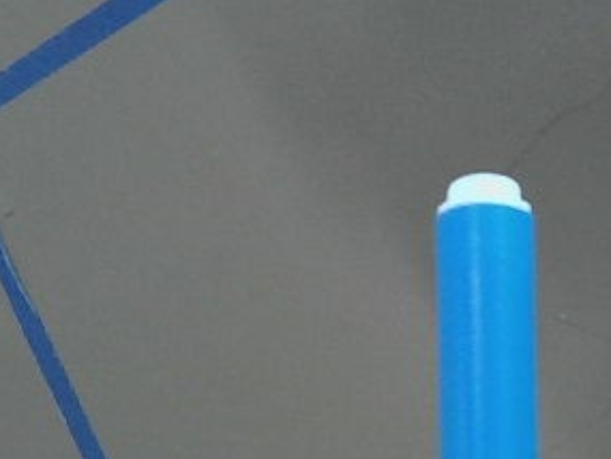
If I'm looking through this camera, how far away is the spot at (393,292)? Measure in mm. 310
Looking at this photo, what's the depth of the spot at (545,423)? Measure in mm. 294
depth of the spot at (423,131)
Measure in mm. 300
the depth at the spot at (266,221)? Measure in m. 0.326
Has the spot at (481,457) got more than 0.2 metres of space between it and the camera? no
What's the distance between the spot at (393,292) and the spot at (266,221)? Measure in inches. 1.9
